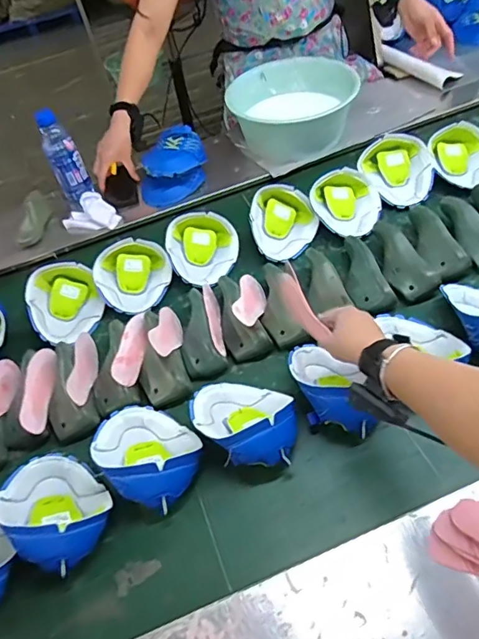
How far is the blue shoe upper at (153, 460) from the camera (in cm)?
67.4
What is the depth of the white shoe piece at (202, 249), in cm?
93.3
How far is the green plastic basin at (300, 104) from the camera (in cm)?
114.4
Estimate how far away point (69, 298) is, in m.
0.85
